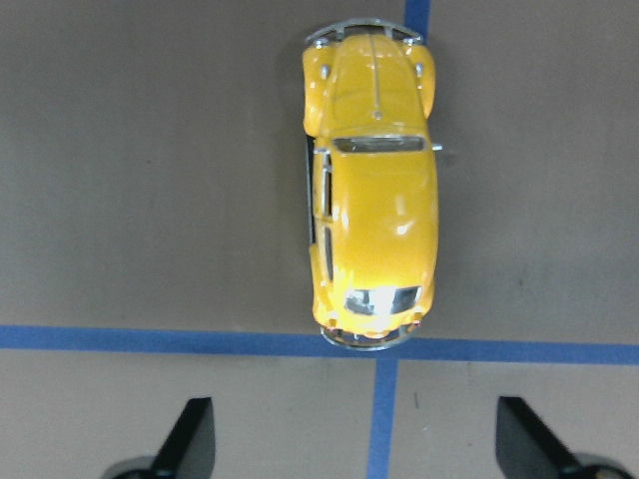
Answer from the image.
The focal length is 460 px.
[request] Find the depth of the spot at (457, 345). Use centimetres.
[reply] 21.2
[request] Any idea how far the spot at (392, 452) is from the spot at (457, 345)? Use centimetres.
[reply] 6.0
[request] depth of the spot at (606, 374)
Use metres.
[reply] 0.221
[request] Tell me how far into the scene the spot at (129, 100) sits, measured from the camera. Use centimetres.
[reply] 18.3
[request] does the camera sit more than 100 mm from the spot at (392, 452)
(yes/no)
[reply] Yes.
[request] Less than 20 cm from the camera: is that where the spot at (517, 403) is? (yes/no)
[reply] Yes.
